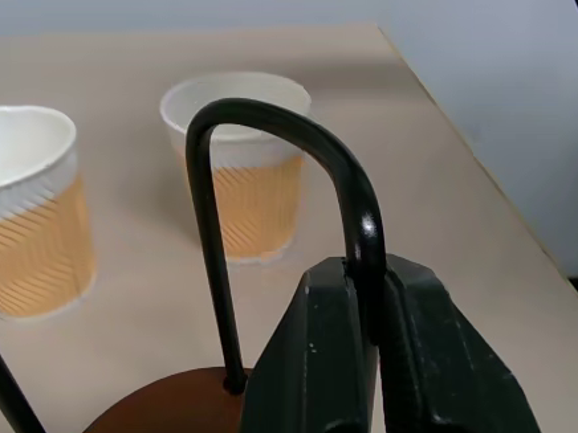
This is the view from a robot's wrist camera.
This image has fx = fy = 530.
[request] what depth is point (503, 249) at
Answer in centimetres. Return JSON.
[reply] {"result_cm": 29.1}
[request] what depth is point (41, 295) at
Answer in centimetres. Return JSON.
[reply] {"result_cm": 25.1}
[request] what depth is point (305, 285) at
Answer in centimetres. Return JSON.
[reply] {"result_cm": 7.9}
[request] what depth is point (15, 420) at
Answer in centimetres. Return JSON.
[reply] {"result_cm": 11.7}
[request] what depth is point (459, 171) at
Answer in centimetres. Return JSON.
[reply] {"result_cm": 35.2}
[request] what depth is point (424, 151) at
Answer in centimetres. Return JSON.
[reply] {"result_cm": 37.2}
